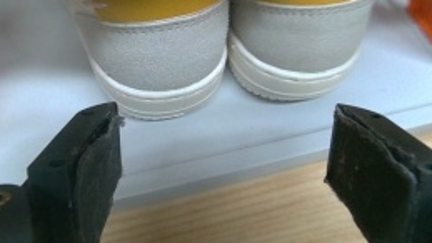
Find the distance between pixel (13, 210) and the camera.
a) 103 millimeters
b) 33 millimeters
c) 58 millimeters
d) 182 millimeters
c
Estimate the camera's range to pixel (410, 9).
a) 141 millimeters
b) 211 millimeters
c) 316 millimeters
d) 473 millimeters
b
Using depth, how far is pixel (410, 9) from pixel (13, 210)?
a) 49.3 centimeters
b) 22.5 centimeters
b
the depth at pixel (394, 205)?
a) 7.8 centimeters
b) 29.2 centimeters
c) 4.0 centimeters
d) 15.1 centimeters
a
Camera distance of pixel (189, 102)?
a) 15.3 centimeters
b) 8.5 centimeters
a
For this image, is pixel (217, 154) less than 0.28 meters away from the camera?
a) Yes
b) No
a
